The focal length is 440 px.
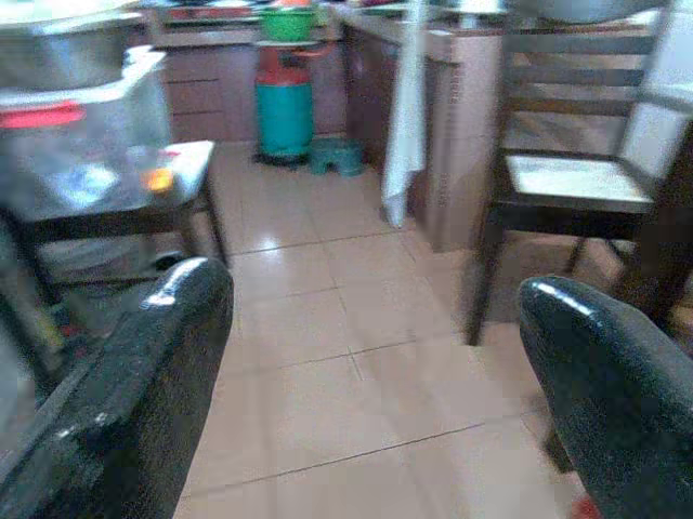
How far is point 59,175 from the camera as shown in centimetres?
83.6

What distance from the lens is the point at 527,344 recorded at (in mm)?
104

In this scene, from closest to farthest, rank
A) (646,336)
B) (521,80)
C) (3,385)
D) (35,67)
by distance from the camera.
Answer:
(646,336)
(35,67)
(3,385)
(521,80)

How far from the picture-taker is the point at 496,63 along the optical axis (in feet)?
3.882

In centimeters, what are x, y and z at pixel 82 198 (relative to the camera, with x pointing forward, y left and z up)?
(86.4, 52.5, 11.5)

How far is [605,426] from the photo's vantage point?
7.1 centimetres

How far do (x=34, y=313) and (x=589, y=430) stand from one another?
4.119 feet

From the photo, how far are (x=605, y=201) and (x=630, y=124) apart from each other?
14.28 inches

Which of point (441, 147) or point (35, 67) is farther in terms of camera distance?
point (441, 147)

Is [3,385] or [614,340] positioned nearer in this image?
[614,340]

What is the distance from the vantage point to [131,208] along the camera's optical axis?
2.956ft

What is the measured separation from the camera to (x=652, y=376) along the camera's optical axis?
6.3cm

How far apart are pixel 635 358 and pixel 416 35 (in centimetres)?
138.3

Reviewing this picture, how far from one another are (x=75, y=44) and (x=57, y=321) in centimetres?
58.7

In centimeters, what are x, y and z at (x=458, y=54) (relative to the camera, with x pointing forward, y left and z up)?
(115.1, -28.8, 53.1)

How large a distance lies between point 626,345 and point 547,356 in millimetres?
23

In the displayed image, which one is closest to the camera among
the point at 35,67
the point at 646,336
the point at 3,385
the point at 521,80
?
the point at 646,336

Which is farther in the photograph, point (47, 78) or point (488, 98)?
point (488, 98)

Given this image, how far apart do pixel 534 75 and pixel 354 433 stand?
3.239ft

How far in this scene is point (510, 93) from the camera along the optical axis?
3.811 ft

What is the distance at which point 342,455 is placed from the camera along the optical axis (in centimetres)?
91.5

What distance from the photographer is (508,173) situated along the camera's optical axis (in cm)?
103.8

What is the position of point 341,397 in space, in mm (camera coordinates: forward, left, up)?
(1030, 17, -330)
